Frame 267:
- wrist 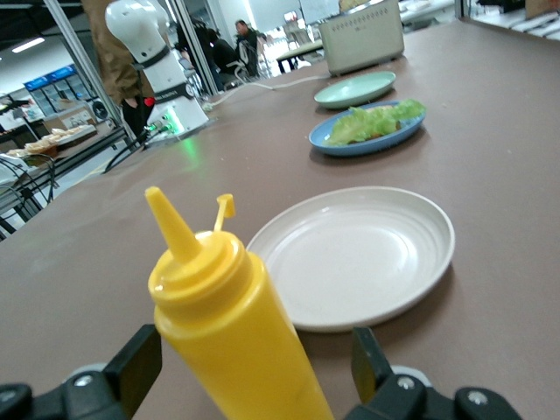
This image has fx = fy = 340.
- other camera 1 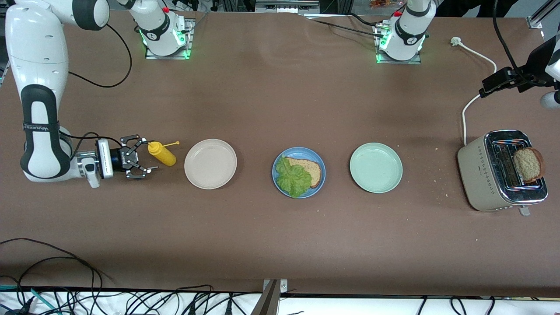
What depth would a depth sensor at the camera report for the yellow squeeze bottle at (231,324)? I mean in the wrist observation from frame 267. around 11.8 centimetres
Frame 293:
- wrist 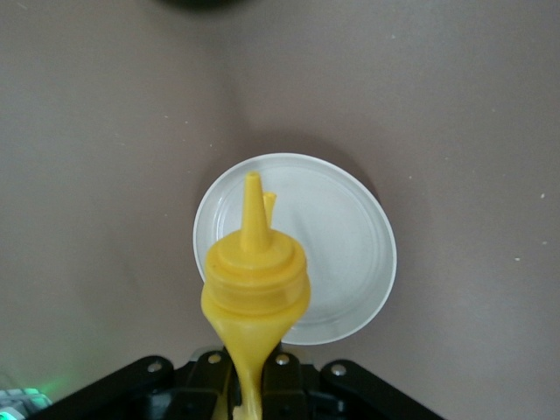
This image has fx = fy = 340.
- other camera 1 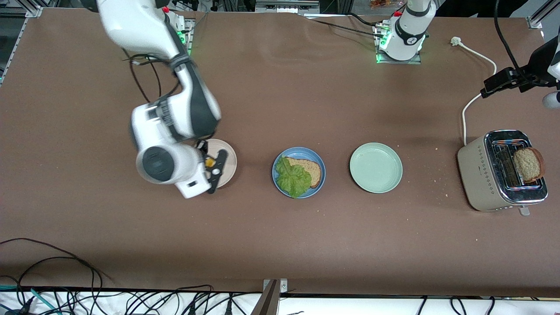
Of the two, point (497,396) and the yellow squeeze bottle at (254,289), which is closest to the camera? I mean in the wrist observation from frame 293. the yellow squeeze bottle at (254,289)
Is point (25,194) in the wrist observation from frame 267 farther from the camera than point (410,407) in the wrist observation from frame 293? yes
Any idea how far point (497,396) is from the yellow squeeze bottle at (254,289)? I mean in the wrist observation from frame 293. around 34.3 centimetres
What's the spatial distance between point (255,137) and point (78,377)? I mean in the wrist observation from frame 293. around 46.7 centimetres
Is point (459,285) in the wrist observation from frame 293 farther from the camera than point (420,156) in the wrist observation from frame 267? no
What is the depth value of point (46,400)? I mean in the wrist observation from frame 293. around 54.8 centimetres
